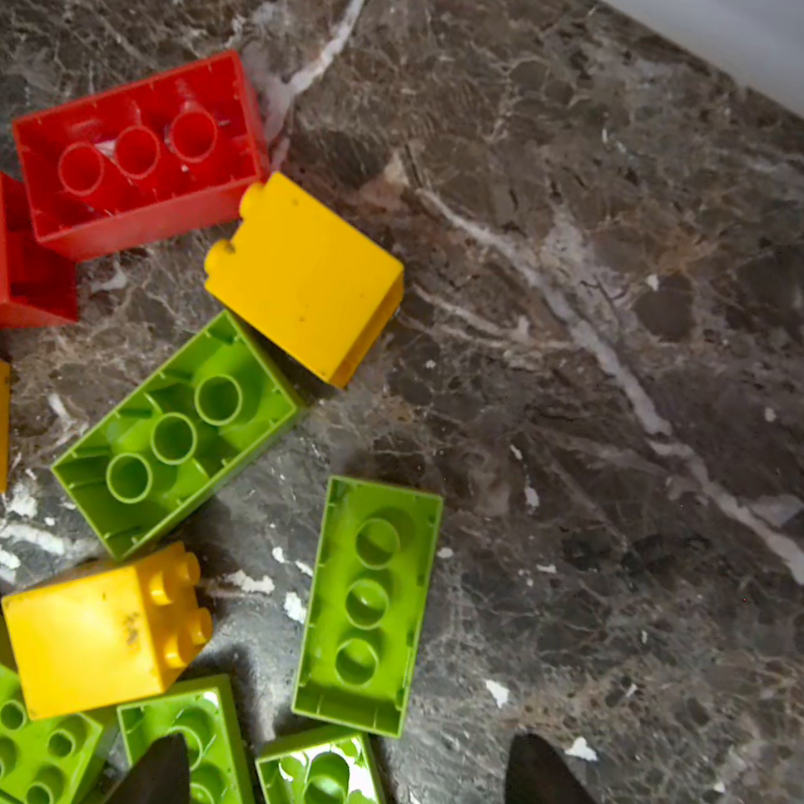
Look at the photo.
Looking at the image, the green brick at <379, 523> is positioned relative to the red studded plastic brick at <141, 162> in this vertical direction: down.
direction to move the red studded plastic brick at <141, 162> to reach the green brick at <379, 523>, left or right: right
